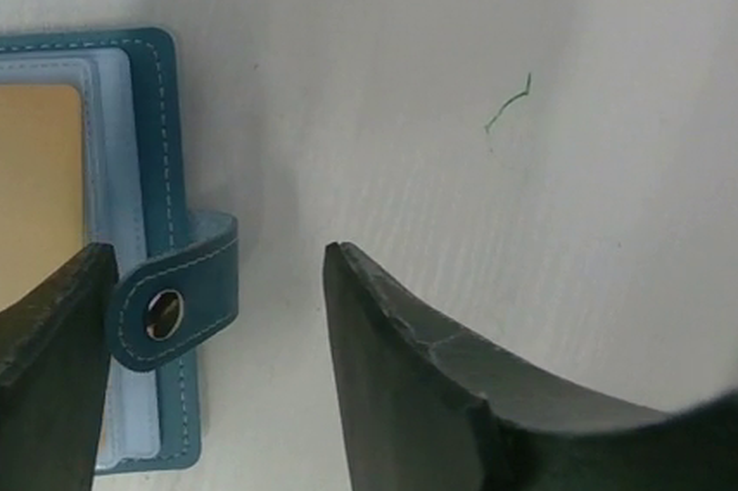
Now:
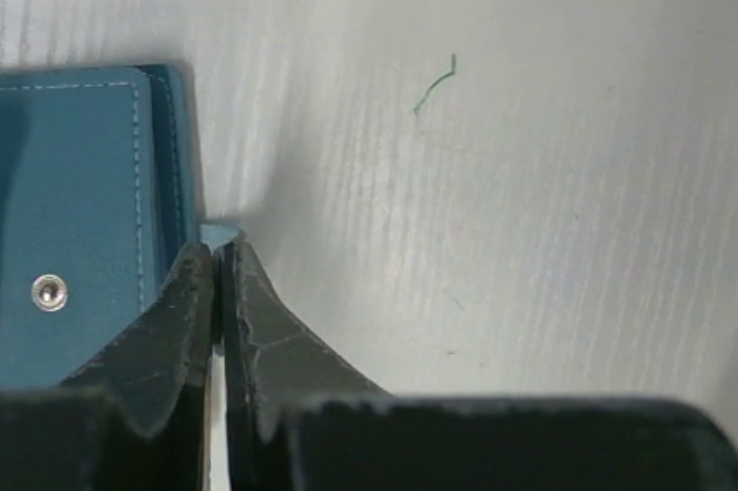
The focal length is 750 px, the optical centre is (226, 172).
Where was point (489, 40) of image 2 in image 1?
[564, 62]
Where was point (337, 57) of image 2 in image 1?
[418, 64]
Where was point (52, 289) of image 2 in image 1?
moved
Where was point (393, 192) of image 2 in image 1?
[454, 210]
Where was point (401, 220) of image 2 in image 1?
[458, 239]
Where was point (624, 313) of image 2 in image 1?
[647, 341]
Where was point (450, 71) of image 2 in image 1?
[523, 90]
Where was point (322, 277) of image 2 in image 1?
hidden
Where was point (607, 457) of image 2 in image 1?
on the gripper
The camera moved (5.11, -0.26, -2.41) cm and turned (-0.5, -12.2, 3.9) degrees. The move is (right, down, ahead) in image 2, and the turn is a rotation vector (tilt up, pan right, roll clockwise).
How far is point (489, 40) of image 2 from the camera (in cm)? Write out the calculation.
Same point in image 1: (564, 62)
Lens distortion: small
Without the rotation = (564, 62) rotated by (0.5, 12.2, -3.9) degrees = (771, 9)
Shift in x = 771 - 489 = 282 px
Pixels from centre = 771 - 226 = 545 px
Depth = (focal length * move right - pixels from centre * move ahead) / shift = (750 * 5.11 - 545 * (-2.41)) / 282 = (3832.5 - (-1313.45)) / 282 = 5145.95 / 282 = 18.2 cm
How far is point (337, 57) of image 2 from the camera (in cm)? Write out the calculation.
Same point in image 1: (418, 64)
Lens distortion: small
Without the rotation = (418, 64) rotated by (0.5, 12.2, -3.9) degrees = (592, 29)
Shift in x = 592 - 337 = 255 px
Pixels from centre = 592 - 226 = 366 px
Depth = (focal length * move right - pixels from centre * move ahead) / shift = (750 * 5.11 - 366 * (-2.41)) / 255 = (3832.5 - (-882.06)) / 255 = 4714.56 / 255 = 18.5 cm
